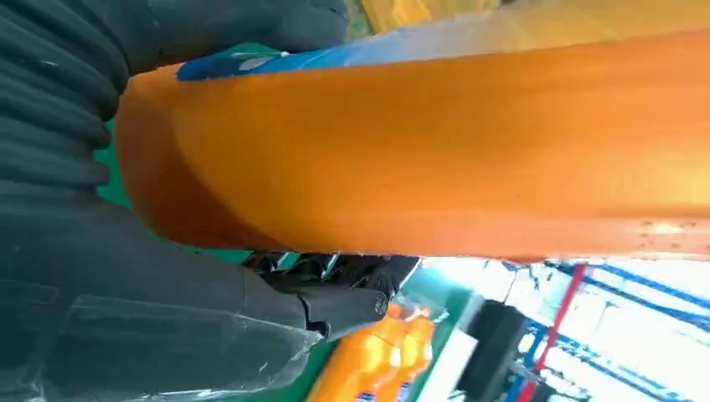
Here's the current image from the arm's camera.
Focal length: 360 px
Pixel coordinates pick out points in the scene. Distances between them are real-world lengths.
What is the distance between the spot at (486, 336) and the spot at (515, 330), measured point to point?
8.0 centimetres
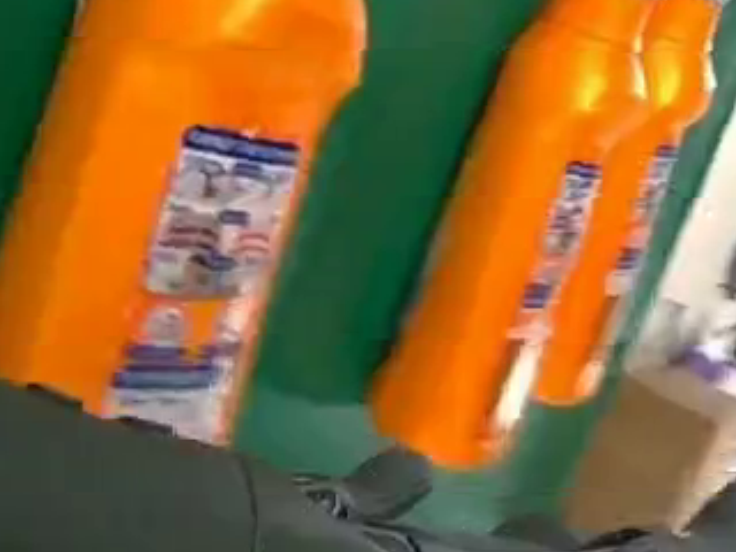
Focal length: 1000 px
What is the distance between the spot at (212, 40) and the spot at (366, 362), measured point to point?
29.3 centimetres
